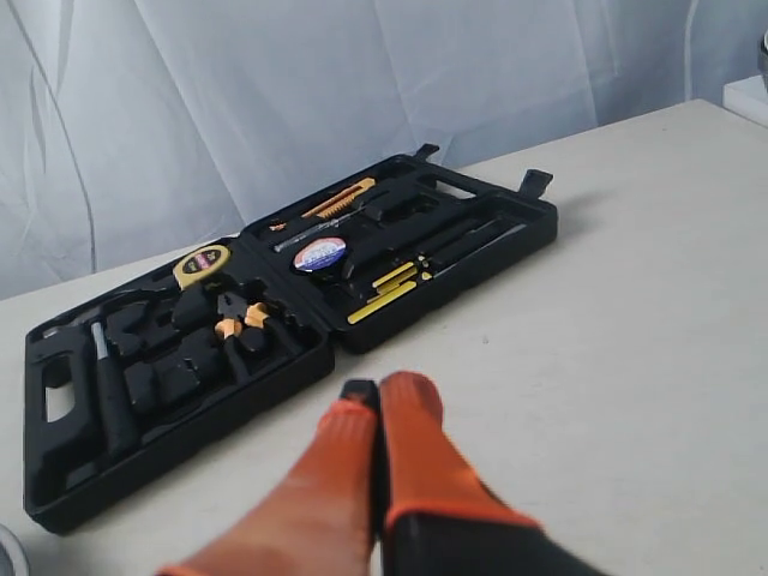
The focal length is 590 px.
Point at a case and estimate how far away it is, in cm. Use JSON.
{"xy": [172, 359], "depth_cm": 46.5}
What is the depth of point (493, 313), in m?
0.436
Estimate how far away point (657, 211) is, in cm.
48.7
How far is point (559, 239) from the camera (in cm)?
49.4
